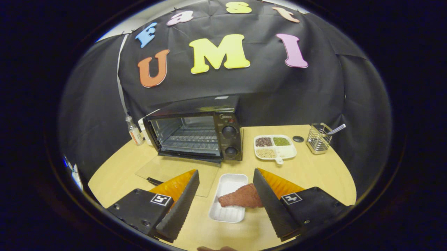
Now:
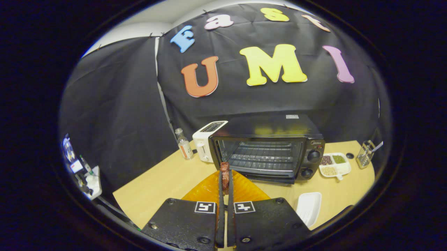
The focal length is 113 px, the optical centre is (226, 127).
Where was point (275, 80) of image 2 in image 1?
[217, 67]
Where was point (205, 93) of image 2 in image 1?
[155, 83]
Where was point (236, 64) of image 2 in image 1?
[185, 55]
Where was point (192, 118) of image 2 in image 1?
[145, 107]
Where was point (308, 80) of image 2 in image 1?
[251, 66]
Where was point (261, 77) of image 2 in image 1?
[204, 66]
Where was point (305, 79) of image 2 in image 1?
[248, 65]
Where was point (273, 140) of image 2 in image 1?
[188, 116]
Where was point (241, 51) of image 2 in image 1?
[190, 43]
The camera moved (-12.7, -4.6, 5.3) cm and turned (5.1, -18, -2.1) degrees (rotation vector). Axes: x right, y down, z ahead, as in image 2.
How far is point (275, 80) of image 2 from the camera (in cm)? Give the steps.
In image 1: (217, 67)
Lens distortion: too large to triangulate
Depth by eye ~ 51.8 cm
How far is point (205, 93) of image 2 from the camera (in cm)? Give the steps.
In image 1: (155, 83)
Lens distortion: too large to triangulate
Depth by eye ~ 70.5 cm
